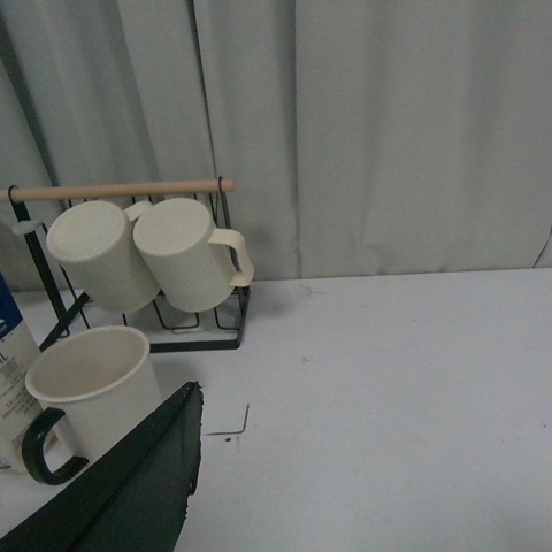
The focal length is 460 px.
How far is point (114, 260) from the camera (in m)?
0.431
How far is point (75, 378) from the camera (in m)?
0.407
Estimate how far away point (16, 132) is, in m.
0.505
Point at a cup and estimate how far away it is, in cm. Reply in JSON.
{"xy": [91, 240], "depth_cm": 42.3}
